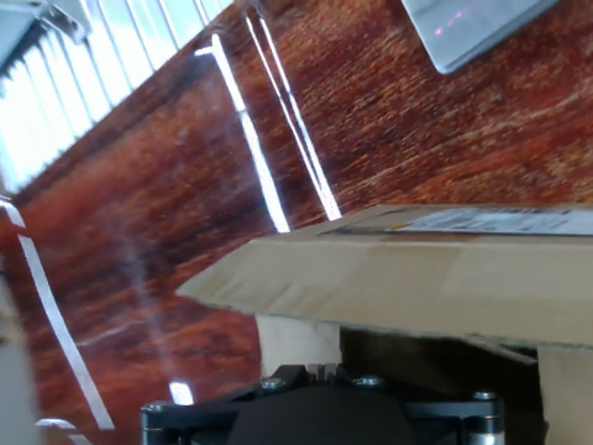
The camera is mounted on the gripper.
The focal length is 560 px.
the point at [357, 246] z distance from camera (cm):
25
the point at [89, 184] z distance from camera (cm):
65
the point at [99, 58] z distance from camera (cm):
59
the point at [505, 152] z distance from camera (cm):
35
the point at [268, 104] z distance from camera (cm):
46
